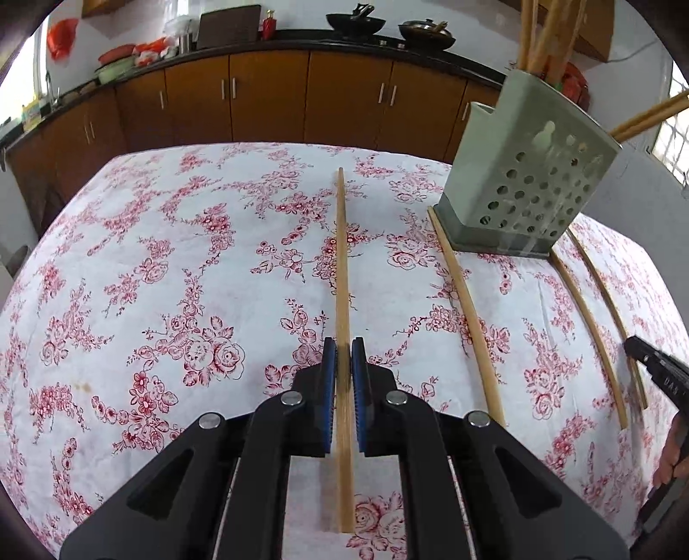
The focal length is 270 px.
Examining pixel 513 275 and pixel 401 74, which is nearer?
pixel 513 275

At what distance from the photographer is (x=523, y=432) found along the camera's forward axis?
10.6cm

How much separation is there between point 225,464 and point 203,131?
1.51 meters

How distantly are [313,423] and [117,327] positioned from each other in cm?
13.4

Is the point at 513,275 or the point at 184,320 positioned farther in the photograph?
the point at 513,275

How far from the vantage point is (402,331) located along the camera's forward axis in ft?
0.47

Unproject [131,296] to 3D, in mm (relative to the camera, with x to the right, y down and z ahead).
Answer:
(-136, 10, 129)

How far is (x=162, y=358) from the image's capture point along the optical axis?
11.1 cm

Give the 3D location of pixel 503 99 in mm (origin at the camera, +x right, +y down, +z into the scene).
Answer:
(95, -107, 109)

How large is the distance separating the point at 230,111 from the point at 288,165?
3.922 ft

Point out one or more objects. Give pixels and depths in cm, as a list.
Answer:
- holder [526, 168]: 13.4 cm

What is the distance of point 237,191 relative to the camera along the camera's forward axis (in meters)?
0.20

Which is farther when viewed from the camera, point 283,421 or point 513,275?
point 513,275

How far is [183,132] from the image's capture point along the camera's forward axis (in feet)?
3.53

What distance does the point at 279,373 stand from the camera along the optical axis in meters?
0.12

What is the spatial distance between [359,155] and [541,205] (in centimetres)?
19.0

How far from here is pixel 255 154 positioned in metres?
0.25

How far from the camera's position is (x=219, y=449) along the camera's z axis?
0.182ft
